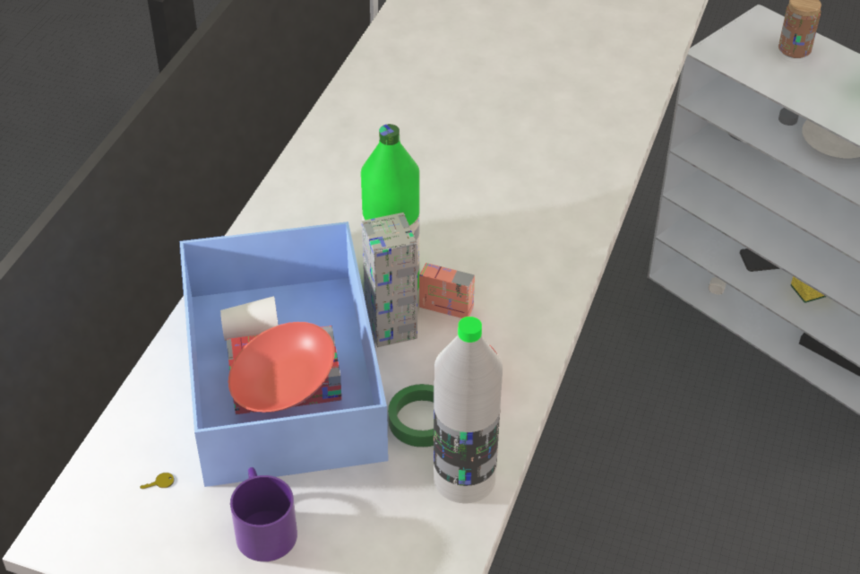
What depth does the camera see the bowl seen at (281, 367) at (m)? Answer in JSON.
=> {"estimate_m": 1.96}
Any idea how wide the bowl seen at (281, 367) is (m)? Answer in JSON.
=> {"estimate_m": 0.16}
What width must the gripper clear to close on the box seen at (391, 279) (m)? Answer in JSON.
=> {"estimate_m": 0.08}
